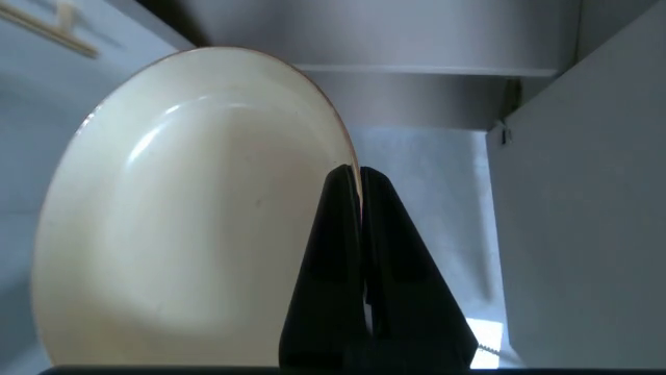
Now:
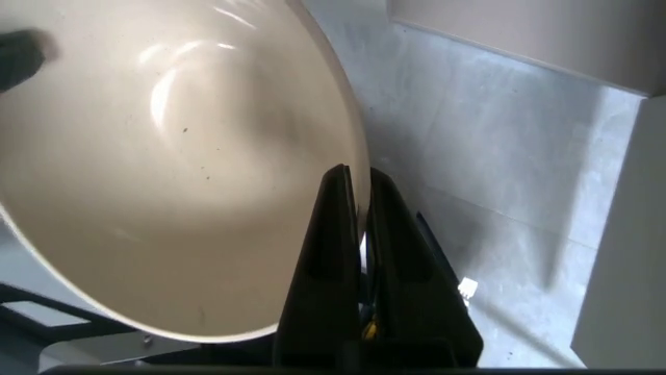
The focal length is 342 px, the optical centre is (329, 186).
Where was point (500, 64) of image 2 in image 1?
[391, 130]
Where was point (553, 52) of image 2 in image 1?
[407, 117]
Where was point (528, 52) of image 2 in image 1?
[391, 121]
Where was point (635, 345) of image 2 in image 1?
[521, 322]
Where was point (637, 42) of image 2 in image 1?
[459, 98]
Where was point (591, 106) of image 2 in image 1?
[469, 145]
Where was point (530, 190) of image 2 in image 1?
[446, 220]
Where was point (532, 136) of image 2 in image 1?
[433, 178]
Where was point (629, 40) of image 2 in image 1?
[453, 98]
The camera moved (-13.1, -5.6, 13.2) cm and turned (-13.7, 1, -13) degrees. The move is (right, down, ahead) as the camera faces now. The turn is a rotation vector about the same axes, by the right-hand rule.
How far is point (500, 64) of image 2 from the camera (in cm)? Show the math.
Same point in image 1: (391, 130)
Lens distortion: small
Without the rotation = (391, 130) rotated by (13.7, -1, 13) degrees = (410, 58)
Parallax in x = 410 − 500 = -90 px
Pixels from centre = 410 − 329 = 81 px
Depth = (focal length × move right − pixels from centre × move ahead) ÷ parallax = (342 × (-13.1) − 81 × 13.2) ÷ (-90) = (-4480.2 − 1069.2) ÷ (-90) = -5549.4 ÷ (-90) = 61.7 cm
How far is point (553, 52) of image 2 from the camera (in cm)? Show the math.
Same point in image 1: (407, 117)
Lens distortion: small
Without the rotation = (407, 117) rotated by (13.7, -1, 13) degrees = (430, 48)
Parallax in x = 430 − 553 = -123 px
Pixels from centre = 430 − 329 = 101 px
Depth = (focal length × move right − pixels from centre × move ahead) ÷ parallax = (342 × (-13.1) − 101 × 13.2) ÷ (-123) = (-4480.2 − 1333.2) ÷ (-123) = -5813.4 ÷ (-123) = 47.3 cm
